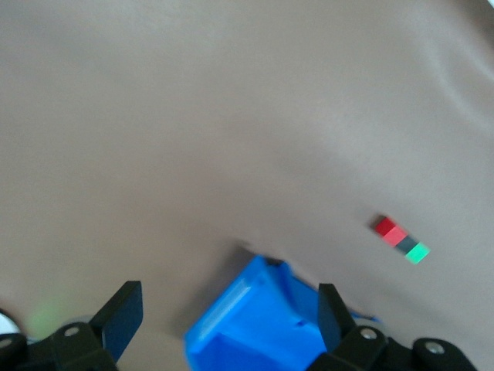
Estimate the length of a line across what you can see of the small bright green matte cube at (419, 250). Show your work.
Real span ≈ 3.9 cm
Opposite edges: (410, 260), (425, 246)
Span in the image = √((425 − 410)² + (260 − 246)²) = 21 px
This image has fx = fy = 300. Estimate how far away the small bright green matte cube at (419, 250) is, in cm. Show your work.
Distance from the camera = focal length × real span ÷ span in the image = 300 × 3.9 ÷ 21 = 55.7 cm
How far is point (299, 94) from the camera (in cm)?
46.4
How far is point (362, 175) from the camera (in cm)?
51.7
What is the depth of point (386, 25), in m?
0.434
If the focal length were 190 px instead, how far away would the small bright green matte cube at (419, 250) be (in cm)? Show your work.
Distance from the camera = focal length × real span ÷ span in the image = 190 × 3.9 ÷ 21 = 35.3 cm
